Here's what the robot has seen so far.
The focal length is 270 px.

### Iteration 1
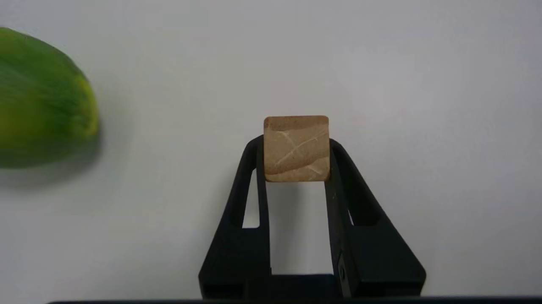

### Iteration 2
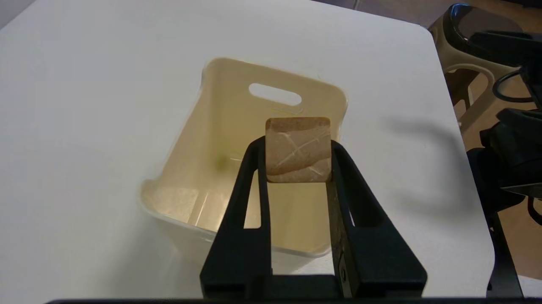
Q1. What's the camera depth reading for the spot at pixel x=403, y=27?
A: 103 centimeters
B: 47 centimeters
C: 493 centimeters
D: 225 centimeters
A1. B

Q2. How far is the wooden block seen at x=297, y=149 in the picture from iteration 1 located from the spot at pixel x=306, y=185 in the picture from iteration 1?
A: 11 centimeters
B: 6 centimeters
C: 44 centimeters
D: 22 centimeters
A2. B

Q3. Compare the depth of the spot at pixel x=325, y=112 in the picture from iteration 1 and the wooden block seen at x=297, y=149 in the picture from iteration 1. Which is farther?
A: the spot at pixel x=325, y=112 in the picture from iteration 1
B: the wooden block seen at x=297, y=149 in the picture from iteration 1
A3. A

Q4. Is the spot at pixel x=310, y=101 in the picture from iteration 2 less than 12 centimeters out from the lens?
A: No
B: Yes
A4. A

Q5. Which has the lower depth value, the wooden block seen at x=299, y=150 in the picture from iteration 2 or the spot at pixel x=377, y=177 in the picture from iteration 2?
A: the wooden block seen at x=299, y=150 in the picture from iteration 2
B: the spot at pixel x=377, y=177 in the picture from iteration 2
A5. A

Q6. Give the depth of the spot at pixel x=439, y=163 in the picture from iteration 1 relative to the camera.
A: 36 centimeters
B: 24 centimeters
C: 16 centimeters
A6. C

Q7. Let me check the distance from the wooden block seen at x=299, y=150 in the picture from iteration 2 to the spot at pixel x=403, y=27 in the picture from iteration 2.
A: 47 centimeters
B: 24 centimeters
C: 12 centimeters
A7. A

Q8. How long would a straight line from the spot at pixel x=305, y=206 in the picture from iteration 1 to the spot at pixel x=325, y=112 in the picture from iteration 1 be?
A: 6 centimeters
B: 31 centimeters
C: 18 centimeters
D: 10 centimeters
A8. A

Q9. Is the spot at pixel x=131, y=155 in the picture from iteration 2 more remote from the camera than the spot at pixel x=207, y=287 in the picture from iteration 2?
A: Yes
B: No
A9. A

